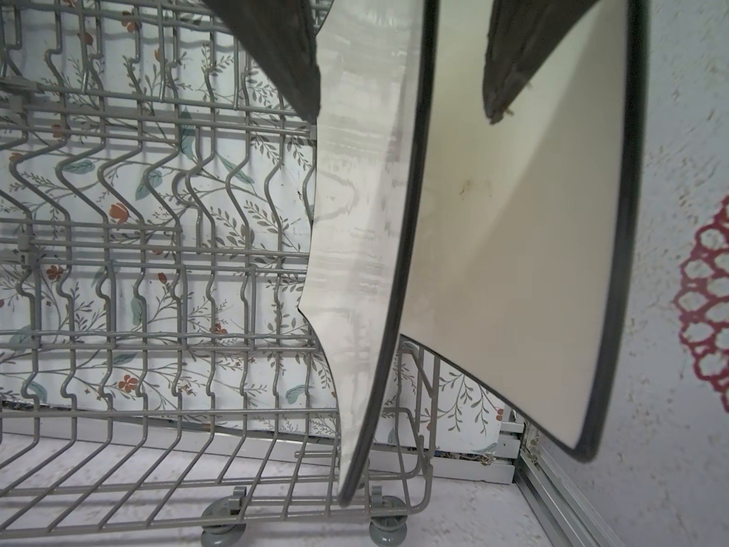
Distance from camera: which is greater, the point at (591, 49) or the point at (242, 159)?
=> point at (242, 159)
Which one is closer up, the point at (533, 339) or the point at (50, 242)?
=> point at (533, 339)
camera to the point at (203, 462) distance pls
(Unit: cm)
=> 29.1
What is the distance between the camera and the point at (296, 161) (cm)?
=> 28.8
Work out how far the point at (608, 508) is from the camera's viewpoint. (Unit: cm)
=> 25.3
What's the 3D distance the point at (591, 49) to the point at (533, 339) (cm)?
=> 8.4
